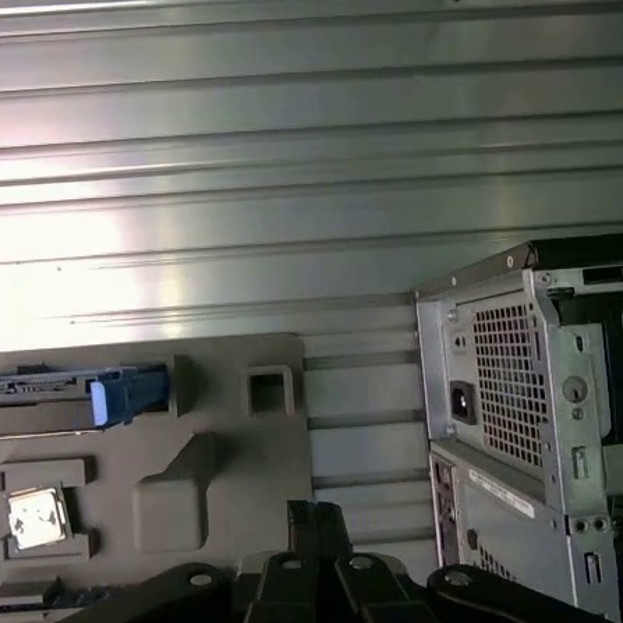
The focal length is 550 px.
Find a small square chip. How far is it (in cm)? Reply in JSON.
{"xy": [35, 516], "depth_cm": 34.3}
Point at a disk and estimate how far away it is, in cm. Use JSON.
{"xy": [16, 397], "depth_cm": 21.5}
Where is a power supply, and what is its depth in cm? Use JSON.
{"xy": [516, 367], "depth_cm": 26.4}
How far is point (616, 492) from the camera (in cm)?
21.5
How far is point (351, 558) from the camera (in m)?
0.117
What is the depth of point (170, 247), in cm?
37.5
